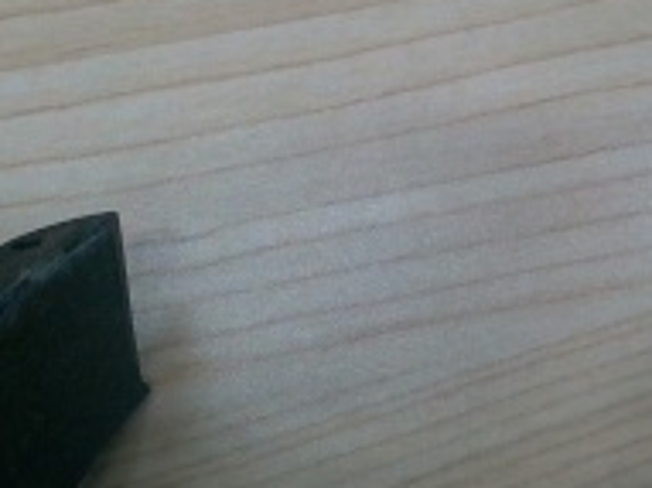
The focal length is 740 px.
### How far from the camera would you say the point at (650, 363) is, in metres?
Approximately 0.094 metres

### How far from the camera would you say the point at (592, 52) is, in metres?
Approximately 0.114 metres

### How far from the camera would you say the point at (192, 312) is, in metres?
Approximately 0.104 metres

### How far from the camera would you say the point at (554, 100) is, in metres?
Approximately 0.111 metres

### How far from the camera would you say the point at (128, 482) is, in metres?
Approximately 0.097 metres

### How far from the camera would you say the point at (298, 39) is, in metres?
Approximately 0.121 metres

